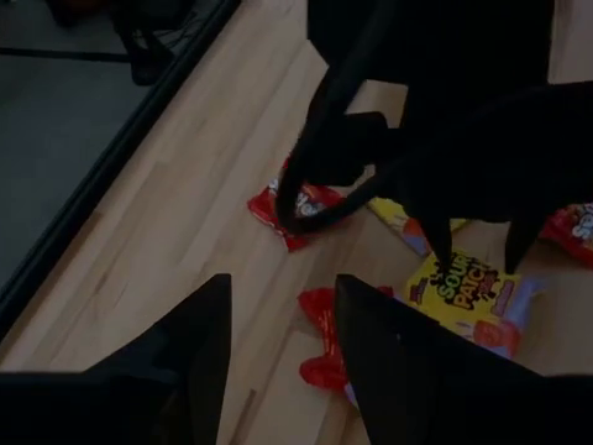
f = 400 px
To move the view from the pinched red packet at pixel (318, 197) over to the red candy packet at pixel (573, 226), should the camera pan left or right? right
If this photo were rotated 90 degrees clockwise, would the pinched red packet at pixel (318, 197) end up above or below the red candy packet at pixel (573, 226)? above
